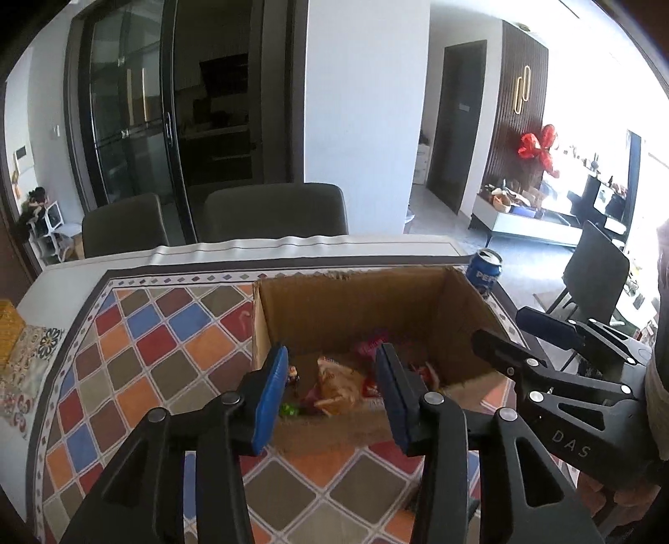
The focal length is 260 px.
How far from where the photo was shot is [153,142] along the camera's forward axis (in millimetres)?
1092

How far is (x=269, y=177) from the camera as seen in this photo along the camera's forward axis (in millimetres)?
1427

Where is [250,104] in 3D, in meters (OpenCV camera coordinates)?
(-0.456, -1.017, 1.144)

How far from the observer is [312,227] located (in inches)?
25.01

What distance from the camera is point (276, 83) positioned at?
1021mm

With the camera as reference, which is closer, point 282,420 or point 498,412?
point 498,412

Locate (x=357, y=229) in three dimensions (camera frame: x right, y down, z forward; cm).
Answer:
(15.4, -32.4, 147.6)

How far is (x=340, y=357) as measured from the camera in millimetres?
348

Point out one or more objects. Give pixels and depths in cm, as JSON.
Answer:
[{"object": "worktop", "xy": [138, 364], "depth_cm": 31.6}]

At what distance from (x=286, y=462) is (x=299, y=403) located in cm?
7.8

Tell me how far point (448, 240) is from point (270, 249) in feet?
1.548

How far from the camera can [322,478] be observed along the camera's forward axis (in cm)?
23.0

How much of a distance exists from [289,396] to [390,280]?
7.39 inches

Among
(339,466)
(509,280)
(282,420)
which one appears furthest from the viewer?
(509,280)

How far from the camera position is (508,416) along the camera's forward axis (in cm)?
6.2

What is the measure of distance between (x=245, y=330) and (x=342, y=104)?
1.128 m

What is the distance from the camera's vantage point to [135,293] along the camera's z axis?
441 millimetres

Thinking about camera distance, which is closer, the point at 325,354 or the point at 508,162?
the point at 325,354
